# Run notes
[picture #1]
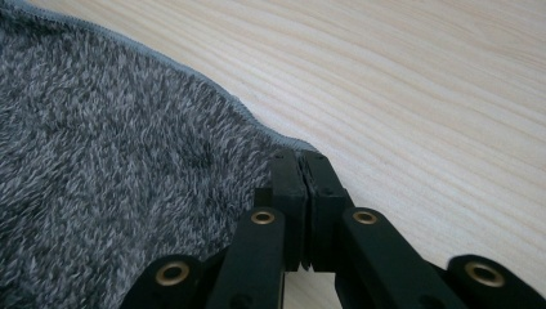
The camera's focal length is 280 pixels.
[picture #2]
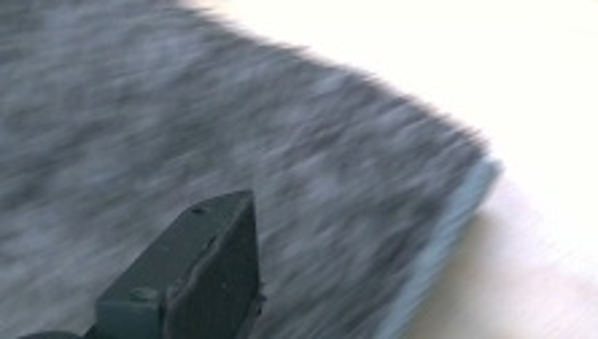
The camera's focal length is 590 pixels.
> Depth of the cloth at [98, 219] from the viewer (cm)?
15.5
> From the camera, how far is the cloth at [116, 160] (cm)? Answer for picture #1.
15.6
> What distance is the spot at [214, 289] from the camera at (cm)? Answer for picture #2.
8.1
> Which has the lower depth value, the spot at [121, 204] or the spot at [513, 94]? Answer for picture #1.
spot at [121, 204]
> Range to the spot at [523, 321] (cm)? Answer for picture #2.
12.7
